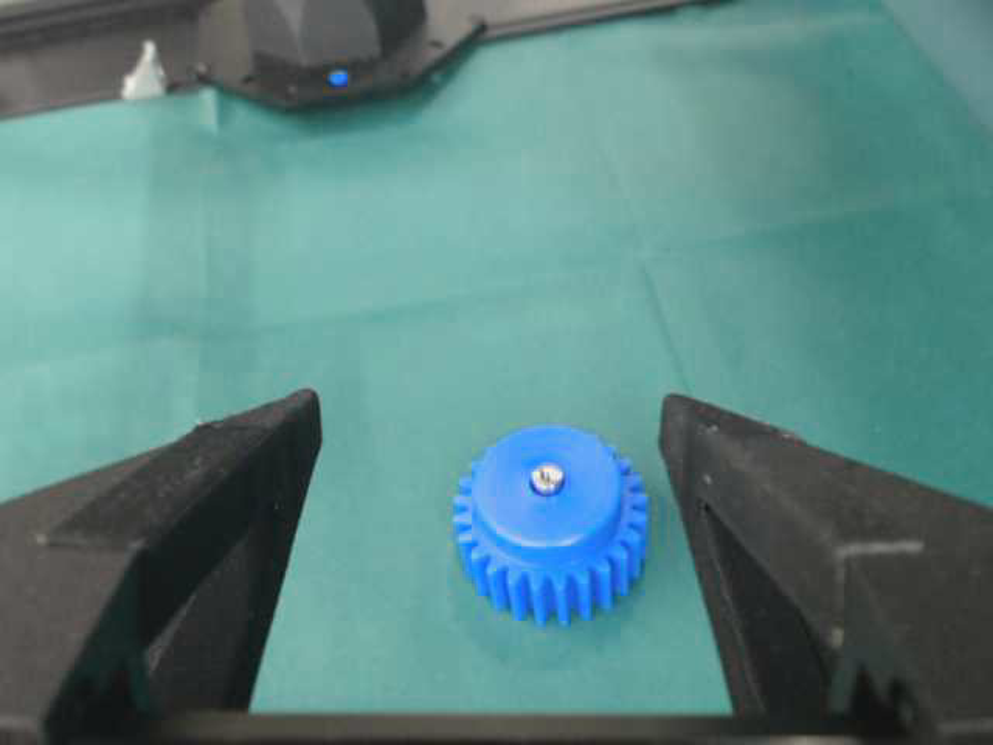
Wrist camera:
Looking through the camera, the gear is about thirty-nine centimetres away.
The gear has a width of eight centimetres.
